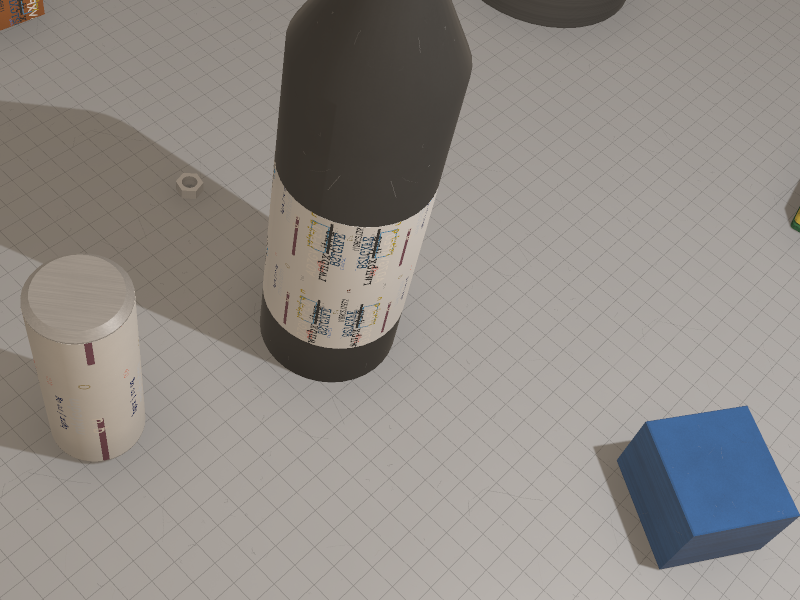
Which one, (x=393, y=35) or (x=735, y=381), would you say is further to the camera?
(x=735, y=381)

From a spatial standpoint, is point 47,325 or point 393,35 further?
point 47,325

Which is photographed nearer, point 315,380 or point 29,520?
point 29,520

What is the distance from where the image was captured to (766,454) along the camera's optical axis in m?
0.597

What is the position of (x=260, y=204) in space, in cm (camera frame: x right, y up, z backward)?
(-9.7, 6.6, -71.0)

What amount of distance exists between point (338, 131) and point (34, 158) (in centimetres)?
32.8

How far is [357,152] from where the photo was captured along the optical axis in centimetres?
46.9

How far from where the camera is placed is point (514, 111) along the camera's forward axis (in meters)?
0.806

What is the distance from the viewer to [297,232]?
1.748 feet

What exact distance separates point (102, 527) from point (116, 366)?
0.356 ft

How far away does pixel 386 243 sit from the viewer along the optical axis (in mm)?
529

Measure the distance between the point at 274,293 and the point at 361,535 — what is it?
14.8 cm

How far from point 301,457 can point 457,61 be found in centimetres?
26.2

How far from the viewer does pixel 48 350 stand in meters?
0.486

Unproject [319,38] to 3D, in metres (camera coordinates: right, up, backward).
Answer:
(-0.035, 0.114, -0.446)

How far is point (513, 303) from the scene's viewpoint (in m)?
0.697

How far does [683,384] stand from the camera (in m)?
0.681
